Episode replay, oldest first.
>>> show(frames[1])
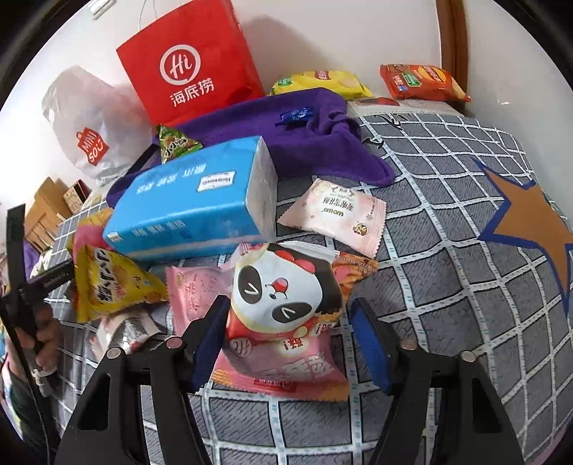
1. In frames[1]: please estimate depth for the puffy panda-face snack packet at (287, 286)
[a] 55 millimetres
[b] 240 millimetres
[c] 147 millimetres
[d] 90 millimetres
[d] 90 millimetres
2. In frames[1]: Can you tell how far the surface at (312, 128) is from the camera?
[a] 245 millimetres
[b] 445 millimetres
[a] 245 millimetres
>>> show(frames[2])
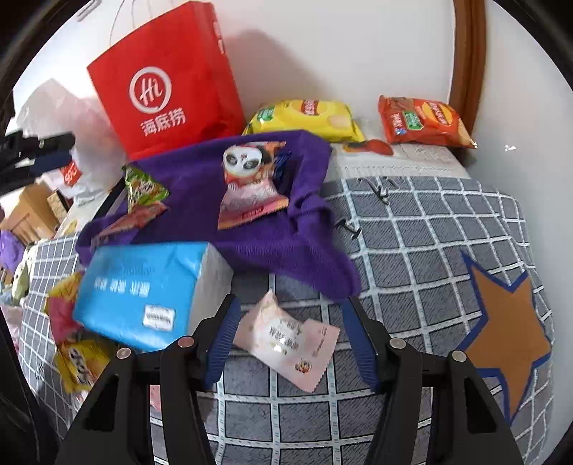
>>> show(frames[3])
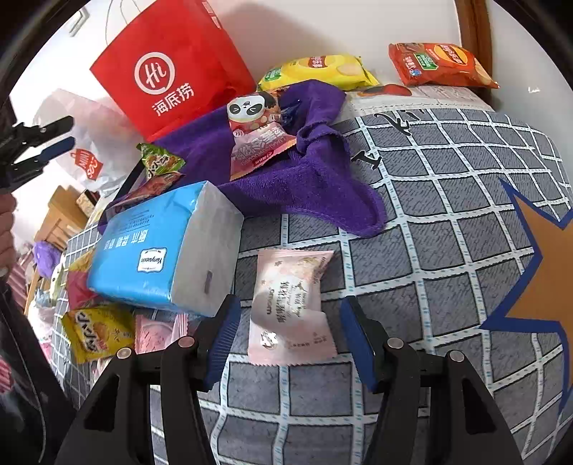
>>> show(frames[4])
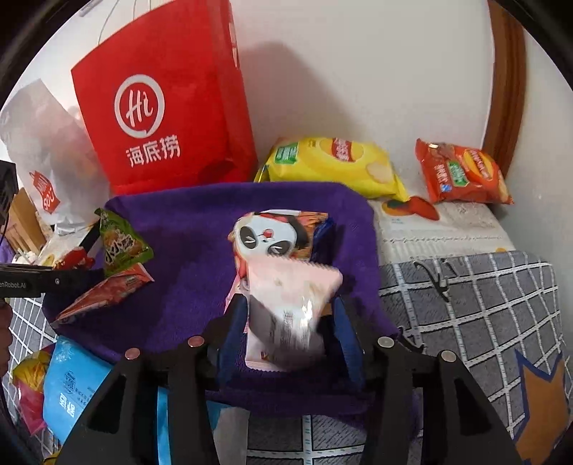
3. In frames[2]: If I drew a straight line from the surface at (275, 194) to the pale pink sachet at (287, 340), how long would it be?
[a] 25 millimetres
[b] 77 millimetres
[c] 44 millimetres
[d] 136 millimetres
[d] 136 millimetres
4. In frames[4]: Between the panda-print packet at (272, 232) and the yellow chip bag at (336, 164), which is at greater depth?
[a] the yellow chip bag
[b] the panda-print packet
[a] the yellow chip bag
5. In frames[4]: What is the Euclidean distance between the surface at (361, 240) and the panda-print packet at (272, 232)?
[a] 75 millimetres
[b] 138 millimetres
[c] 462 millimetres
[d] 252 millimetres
[a] 75 millimetres
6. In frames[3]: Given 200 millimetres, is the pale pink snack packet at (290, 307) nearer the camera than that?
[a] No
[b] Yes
[b] Yes
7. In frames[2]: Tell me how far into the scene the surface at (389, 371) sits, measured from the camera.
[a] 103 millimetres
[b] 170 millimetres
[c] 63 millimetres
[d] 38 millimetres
[c] 63 millimetres
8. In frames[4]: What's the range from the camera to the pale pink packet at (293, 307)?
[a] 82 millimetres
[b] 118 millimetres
[b] 118 millimetres
